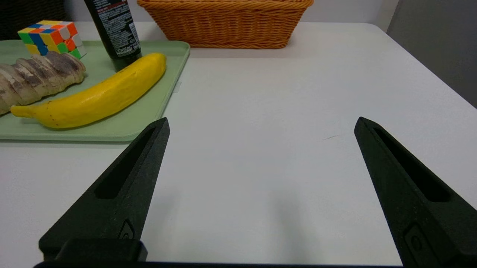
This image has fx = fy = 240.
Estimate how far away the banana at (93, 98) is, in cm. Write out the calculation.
True span ≈ 16.7 cm
Opposite edges: (36, 120), (165, 71)
Span in the image = √((165 - 36)² + (120 - 71)²) = 138 px
Distance = focal length · true span / span in the image = 240 · 16.7 / 138 = 29.0 cm
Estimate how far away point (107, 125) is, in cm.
28.0
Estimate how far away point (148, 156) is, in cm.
9.1
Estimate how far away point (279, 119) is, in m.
0.292
